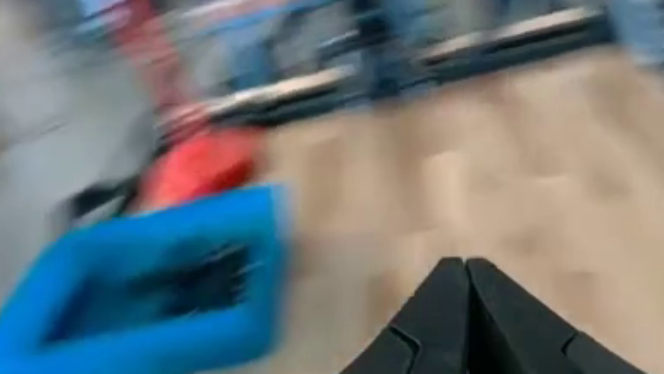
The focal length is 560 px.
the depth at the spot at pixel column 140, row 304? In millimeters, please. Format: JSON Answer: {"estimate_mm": 616}
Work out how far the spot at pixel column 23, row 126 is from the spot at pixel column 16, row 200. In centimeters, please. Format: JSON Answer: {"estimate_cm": 138.4}
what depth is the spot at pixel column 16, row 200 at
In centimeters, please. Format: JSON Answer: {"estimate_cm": 351.0}
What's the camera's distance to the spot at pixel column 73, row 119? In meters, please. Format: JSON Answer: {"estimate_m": 4.481}
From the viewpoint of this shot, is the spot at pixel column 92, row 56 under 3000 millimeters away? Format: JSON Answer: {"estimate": false}
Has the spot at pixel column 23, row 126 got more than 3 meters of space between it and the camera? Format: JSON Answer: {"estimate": true}
